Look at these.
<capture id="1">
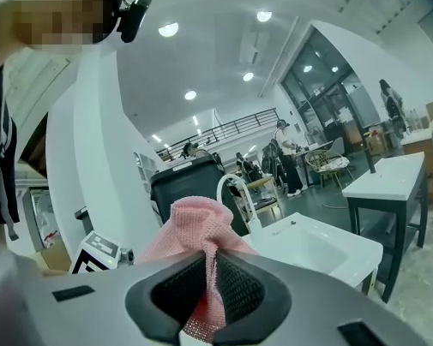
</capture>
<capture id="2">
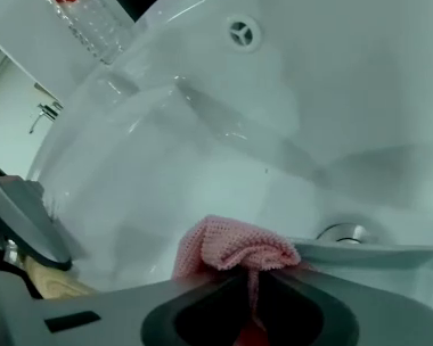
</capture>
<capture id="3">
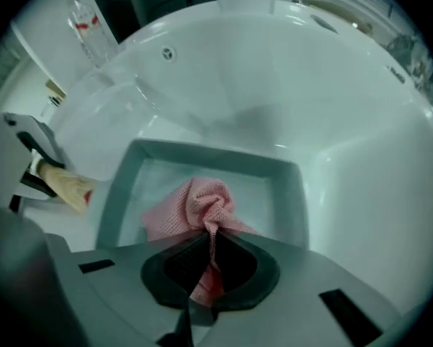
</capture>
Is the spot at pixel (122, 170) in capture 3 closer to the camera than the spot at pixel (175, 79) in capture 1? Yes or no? Yes.
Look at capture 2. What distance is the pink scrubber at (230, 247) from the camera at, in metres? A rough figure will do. 0.1
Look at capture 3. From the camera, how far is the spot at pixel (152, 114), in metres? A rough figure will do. 0.2
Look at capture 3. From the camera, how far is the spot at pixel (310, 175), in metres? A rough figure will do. 0.1
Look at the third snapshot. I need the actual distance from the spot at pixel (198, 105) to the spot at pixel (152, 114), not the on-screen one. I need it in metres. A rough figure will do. 0.1
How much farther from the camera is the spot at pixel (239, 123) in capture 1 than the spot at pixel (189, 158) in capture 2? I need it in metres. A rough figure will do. 6.0
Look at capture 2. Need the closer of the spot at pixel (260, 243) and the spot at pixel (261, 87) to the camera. spot at pixel (260, 243)
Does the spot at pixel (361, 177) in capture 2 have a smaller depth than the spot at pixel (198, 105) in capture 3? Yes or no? Yes.
